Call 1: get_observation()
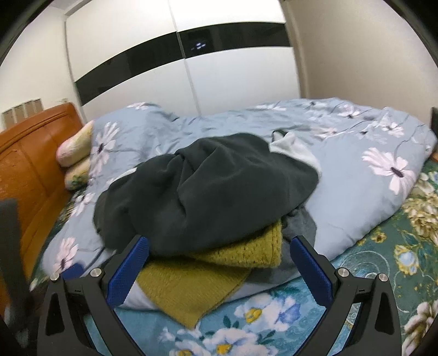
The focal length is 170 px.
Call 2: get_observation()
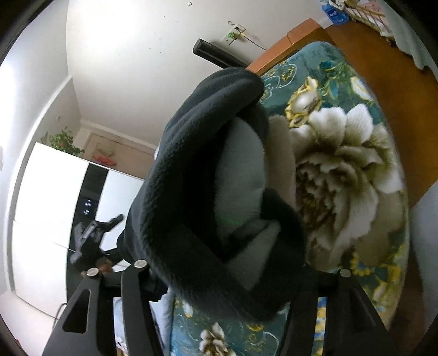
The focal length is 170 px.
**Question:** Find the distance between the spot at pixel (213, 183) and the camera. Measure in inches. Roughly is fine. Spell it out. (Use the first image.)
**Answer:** nine inches

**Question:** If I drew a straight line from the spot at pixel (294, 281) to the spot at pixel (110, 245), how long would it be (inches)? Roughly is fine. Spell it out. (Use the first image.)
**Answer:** twelve inches

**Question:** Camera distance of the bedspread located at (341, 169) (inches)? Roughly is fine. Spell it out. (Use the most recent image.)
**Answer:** seven inches

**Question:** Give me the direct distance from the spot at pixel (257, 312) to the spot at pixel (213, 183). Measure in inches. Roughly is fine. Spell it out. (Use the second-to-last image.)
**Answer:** eight inches

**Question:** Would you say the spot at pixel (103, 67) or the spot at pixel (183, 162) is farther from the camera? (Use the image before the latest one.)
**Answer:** the spot at pixel (103, 67)

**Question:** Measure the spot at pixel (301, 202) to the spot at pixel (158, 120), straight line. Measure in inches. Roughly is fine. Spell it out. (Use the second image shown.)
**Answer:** ninety-two inches

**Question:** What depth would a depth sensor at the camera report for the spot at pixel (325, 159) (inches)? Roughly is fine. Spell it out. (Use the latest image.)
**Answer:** eight inches

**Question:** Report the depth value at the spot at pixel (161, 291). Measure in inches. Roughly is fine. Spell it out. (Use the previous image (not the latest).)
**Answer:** eight inches

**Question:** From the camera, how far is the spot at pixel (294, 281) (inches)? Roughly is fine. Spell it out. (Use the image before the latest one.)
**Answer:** nine inches

